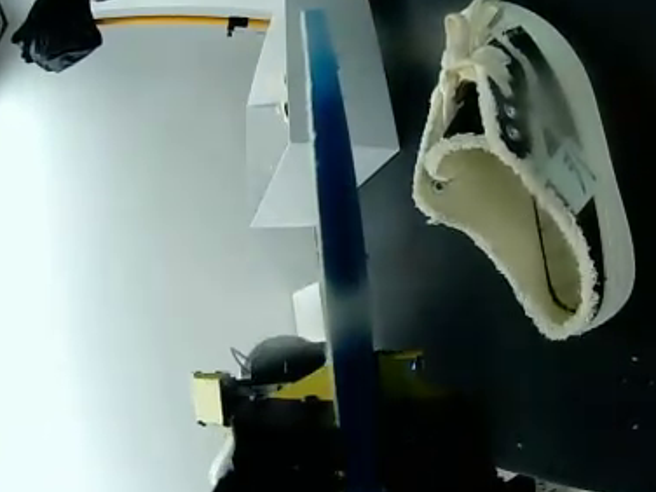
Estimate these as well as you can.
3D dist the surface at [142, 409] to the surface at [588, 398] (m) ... 1.6
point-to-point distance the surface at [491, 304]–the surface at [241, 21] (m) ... 1.4
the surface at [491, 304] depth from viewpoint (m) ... 0.3
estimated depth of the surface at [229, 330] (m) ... 1.5
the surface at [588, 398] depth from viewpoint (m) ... 0.2
